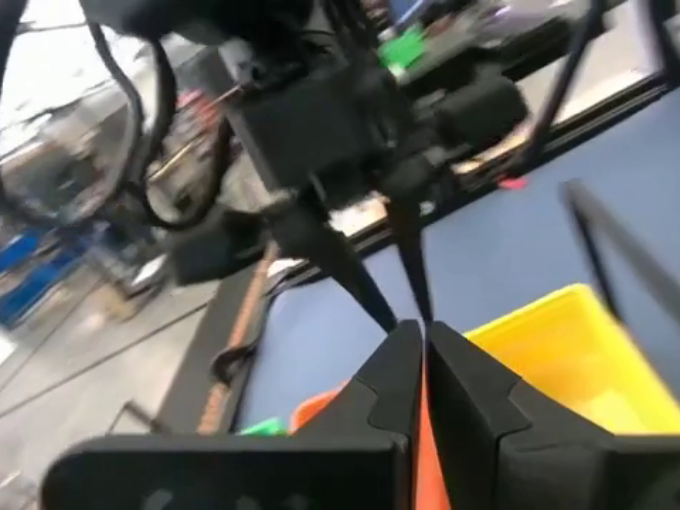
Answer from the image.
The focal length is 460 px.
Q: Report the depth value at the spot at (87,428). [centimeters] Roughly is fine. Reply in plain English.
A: In this image, the depth of the spot at (87,428) is roughly 263 cm.
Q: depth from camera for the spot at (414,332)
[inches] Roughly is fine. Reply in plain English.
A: Relative to the camera, the spot at (414,332) sits at a depth of 4 in.
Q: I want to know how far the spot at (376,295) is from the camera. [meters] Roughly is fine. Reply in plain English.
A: Measured from the camera, the spot at (376,295) is 0.24 m away.
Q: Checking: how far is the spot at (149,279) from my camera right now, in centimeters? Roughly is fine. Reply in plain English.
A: The camera sees the spot at (149,279) at a depth of 380 cm.
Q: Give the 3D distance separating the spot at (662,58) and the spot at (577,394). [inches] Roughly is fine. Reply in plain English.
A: Between the spot at (662,58) and the spot at (577,394), the distance is 21 in.
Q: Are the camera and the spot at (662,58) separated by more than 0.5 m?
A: Yes
